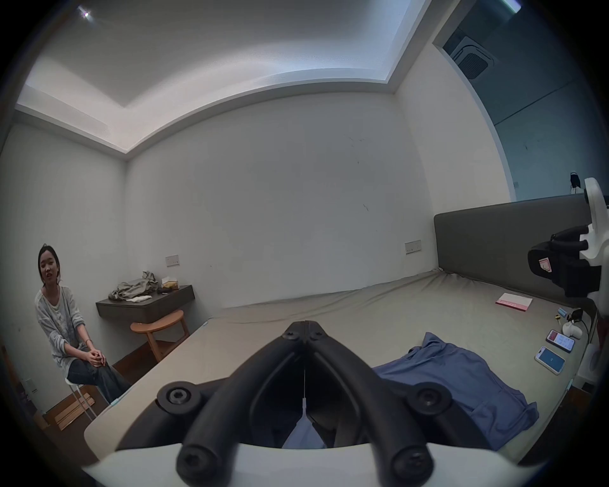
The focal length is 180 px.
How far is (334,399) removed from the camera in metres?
0.063

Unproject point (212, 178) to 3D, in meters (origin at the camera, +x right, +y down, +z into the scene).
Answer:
(-0.818, -0.581, 1.395)

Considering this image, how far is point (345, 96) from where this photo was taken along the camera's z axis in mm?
1349

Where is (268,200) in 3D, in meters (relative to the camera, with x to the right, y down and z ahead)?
(-0.292, -0.351, 1.400)

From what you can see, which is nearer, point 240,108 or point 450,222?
point 450,222

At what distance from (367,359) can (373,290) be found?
77.4 cm

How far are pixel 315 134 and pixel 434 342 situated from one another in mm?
1626

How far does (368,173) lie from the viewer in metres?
1.382

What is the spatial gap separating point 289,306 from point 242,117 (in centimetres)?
173.0

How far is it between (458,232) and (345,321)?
107.8 centimetres

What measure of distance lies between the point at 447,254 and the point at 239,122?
219.4 cm

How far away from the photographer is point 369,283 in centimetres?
141.5

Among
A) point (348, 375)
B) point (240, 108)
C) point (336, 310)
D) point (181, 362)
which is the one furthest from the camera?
point (240, 108)

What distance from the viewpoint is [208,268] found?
142.9 cm

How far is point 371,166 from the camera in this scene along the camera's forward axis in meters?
1.379

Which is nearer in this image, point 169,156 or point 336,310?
point 336,310

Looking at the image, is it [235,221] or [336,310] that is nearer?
[336,310]

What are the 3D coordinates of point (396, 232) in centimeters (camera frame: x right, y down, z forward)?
(77.4, -10.2, 139.8)

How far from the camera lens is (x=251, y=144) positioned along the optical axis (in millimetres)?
1380

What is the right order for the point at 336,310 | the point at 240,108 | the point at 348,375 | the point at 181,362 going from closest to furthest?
the point at 348,375
the point at 181,362
the point at 336,310
the point at 240,108

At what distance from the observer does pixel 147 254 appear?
1.425 meters

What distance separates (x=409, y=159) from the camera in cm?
137.1

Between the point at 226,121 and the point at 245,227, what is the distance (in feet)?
3.531
